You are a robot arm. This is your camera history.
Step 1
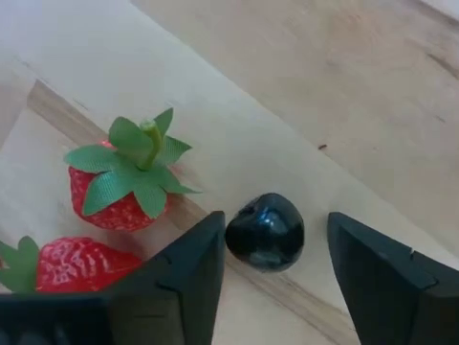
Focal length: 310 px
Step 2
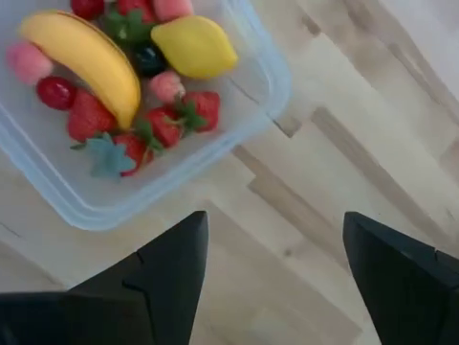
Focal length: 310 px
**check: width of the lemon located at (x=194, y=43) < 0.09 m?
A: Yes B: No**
A

